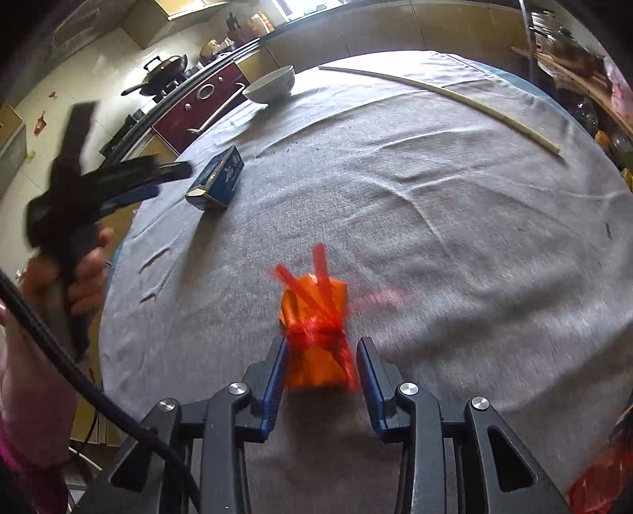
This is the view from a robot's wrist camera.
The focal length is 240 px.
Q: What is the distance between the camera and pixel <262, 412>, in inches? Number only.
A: 2.7
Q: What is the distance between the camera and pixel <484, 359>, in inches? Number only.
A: 4.0
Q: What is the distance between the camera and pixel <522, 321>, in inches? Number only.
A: 3.9
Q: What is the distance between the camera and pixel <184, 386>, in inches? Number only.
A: 7.0
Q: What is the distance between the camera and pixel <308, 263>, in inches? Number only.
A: 7.0
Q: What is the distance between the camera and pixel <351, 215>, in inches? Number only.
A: 7.1
